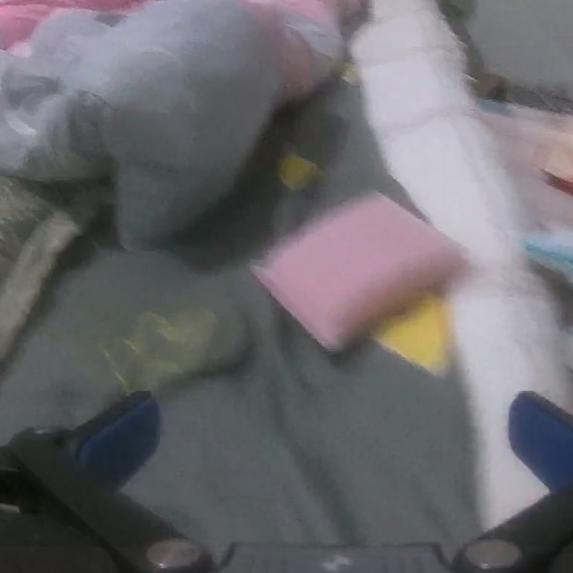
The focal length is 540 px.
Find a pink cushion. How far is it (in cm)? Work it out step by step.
Position in the image: (355, 265)
Opposite edges: (287, 310), (423, 221)
Size in pixels = √((423 - 287)² + (310 - 221)²) = 163 px
True size ≈ 10.3 cm
Distance = focal length × true size / size in pixels = 540 × 10.3 / 163 = 34.1 cm
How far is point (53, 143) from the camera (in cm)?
36.7
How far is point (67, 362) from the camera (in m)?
0.310
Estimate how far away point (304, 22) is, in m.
0.657
